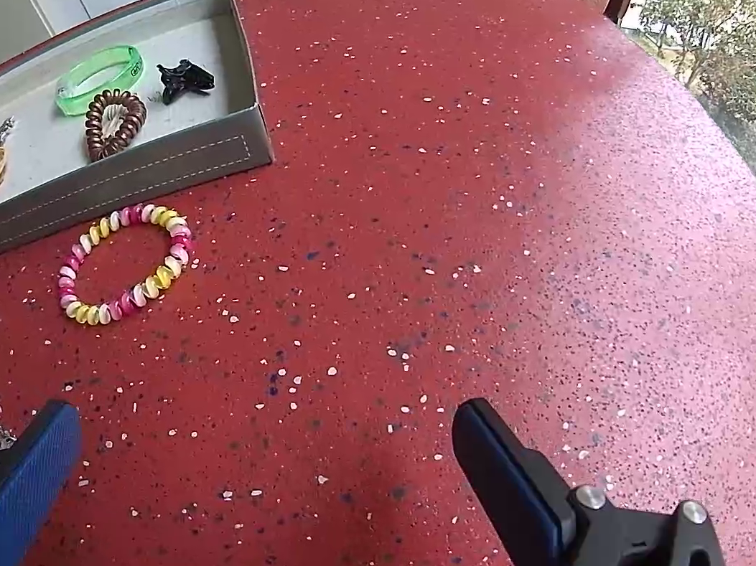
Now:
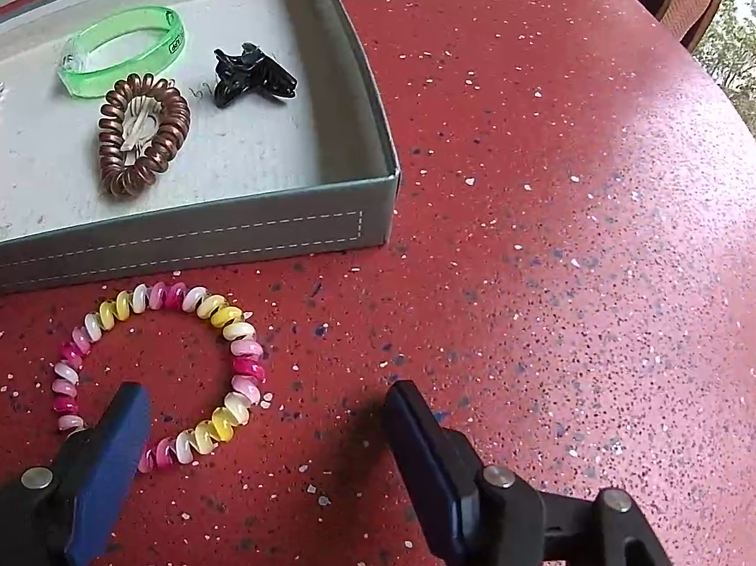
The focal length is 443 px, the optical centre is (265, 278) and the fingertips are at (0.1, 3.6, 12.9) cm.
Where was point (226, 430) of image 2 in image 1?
[166, 280]
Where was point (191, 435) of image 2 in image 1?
[143, 286]
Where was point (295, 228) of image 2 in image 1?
[204, 154]
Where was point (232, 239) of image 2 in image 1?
[168, 169]
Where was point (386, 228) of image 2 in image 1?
[267, 148]
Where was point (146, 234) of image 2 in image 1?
[114, 171]
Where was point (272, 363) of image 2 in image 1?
[198, 241]
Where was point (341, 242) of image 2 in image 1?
[240, 163]
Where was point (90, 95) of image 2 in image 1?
[79, 112]
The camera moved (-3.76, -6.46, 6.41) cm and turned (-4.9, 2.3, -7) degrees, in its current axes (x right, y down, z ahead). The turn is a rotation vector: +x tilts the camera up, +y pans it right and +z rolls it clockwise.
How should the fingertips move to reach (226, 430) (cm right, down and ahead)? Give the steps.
In image 1: (166, 280)
Lens distortion: small
Corrected for the turn = (166, 280) rotated by (4.9, -2.3, 7) degrees = (150, 229)
Parallax in y = 229 - 430 = -201 px
Pixels from centre = 229 - 278 = -49 px
Depth = (focal length · move down - pixels from centre · move ahead) / parallax = (443 · (-6.46) - (-49) · 6.41) / (-201) = (-2861.78 - (-314.09)) / (-201) = -2547.69 / (-201) = 12.7 cm
Right of the camera ≈ -1.2 cm
Down from the camera ≈ 4.6 cm
Offset = (right, down, depth) - fingertips = (-1.2, 4.6, 12.7) - (0.1, 3.6, 12.9) = (-1.3, 1.0, -0.2) cm
Is that point where the fingertips would close? yes
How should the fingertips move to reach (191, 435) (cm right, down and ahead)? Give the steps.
In image 1: (143, 286)
Lens distortion: small
Corrected for the turn = (143, 286) rotated by (4.9, -2.3, 7) degrees = (125, 232)
Parallax in y = 232 - 435 = -203 px
Pixels from centre = 232 - 278 = -46 px
Depth = (focal length · move down - pixels from centre · move ahead) / parallax = (443 · (-6.46) - (-46) · 6.41) / (-203) = (-2861.78 - (-294.86)) / (-203) = -2566.92 / (-203) = 12.6 cm
Right of the camera ≈ -2.2 cm
Down from the camera ≈ 4.7 cm
Offset = (right, down, depth) - fingertips = (-2.2, 4.7, 12.6) - (0.1, 3.6, 12.9) = (-2.3, 1.1, -0.3) cm
Is that point where the fingertips would close? maybe
